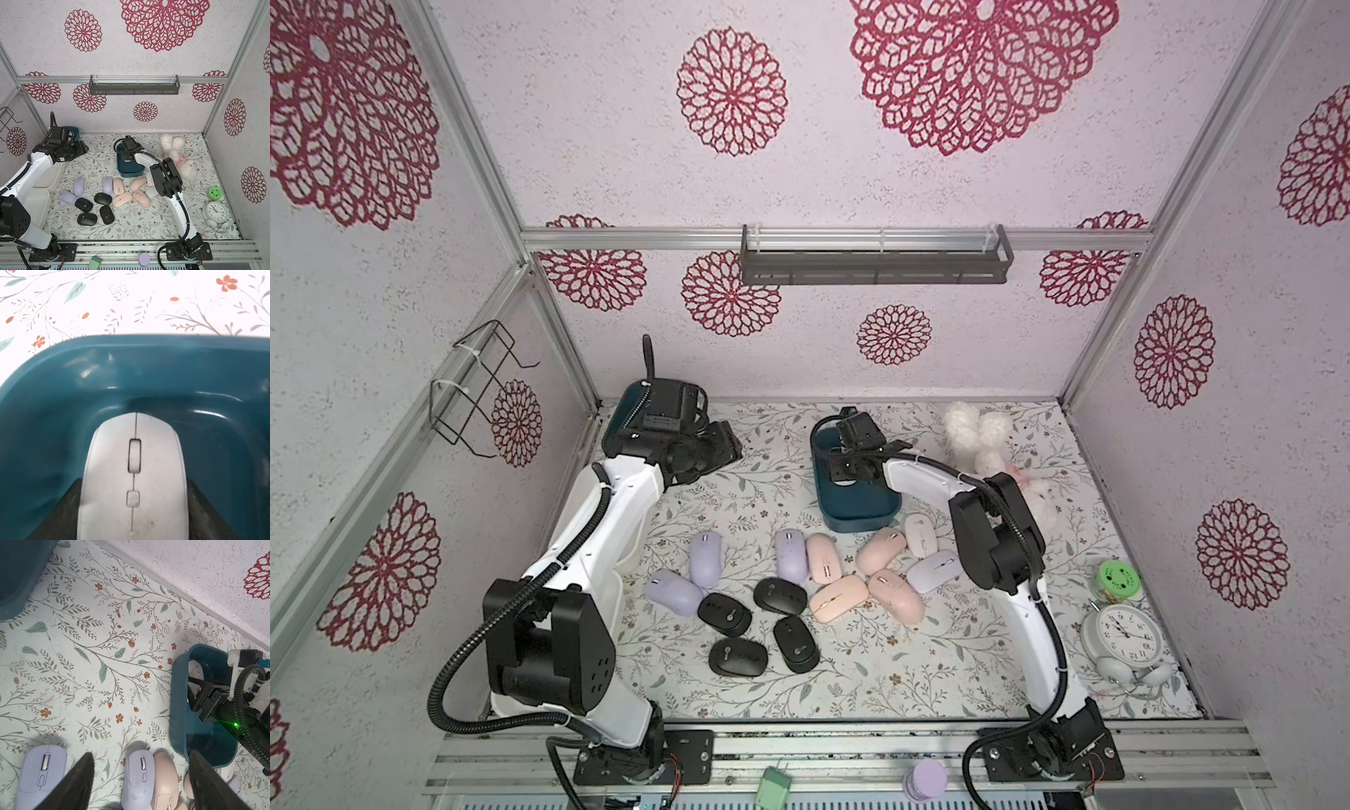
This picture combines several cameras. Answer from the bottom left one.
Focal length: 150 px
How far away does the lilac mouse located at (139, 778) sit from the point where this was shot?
26.8 centimeters.
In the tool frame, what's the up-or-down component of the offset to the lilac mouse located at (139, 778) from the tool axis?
Down: 18.9 centimeters.
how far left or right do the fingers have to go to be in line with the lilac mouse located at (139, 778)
Left: 0.8 centimeters.
